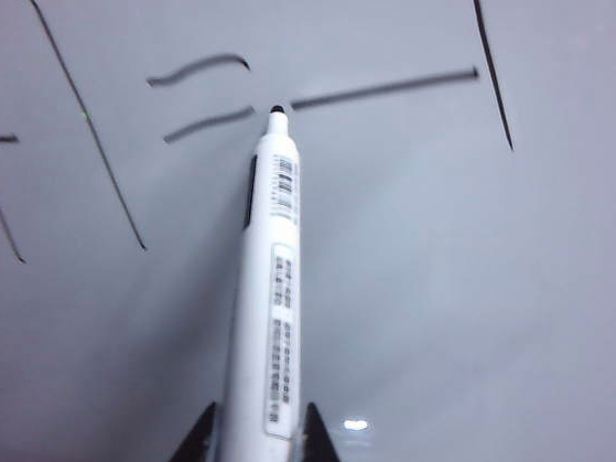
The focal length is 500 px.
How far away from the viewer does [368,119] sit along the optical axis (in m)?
0.168

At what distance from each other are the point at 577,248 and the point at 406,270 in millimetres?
61

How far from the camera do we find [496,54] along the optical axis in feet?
0.483

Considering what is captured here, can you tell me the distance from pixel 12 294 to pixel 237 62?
0.634ft

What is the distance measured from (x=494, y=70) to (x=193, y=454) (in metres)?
0.131

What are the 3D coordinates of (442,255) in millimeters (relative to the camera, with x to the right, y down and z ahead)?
(51, 9, 190)

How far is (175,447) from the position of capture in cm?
31.7

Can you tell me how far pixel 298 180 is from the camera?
0.424 feet

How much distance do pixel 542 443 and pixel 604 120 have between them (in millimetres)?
157

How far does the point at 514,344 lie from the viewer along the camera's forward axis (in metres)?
0.205

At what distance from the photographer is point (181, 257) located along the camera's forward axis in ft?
0.742

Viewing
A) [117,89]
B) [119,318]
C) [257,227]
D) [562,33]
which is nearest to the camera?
[257,227]

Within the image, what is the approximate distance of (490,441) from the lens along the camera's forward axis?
24.2cm

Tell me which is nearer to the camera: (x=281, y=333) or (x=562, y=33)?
(x=281, y=333)

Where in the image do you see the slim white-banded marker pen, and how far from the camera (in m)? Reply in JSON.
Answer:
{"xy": [270, 287], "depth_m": 0.105}

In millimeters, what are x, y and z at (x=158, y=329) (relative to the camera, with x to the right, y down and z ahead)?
(-76, 50, 257)

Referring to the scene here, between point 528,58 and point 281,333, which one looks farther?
point 528,58

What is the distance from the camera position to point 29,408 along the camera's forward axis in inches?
13.26
